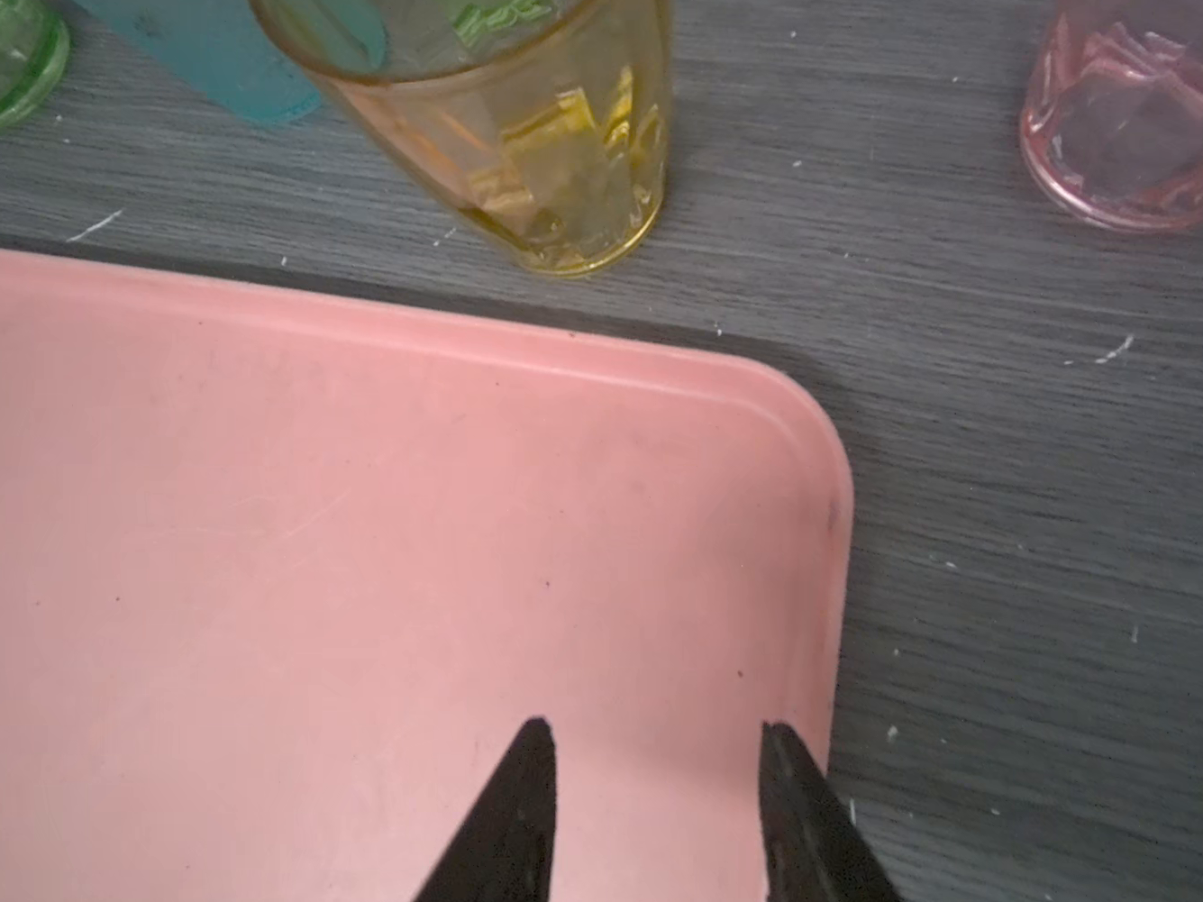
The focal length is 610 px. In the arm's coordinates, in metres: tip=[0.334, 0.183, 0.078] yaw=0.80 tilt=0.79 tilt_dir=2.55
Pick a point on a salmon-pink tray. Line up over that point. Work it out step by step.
Salmon-pink tray: at (243, 538)
Where the gripper would land: (703, 696)
Error right in the picture ≈ -0.137 m
Error up in the picture ≈ 0.040 m
Picture right, in the arm's axes = (cos(yaw), sin(yaw)) = (cos(0.80), sin(0.80)) = (0.697, 0.717)
Picture up, in the arm's axes = (-sin(yaw), cos(yaw)) = (-0.717, 0.697)
Move = error right × picture right + error up × picture up = -0.137 × (0.697, 0.717) + 0.040 × (-0.717, 0.697) = (-0.124, -0.070) m
Target = tip + move = (0.334, 0.183) + (-0.124, -0.070) = (0.210, 0.113) m
Distance to move = √((-0.124)² + (-0.070)²) = 0.142 m
Lined up already (within 0.02 m)? 0.142 ≥ 0.02, so no
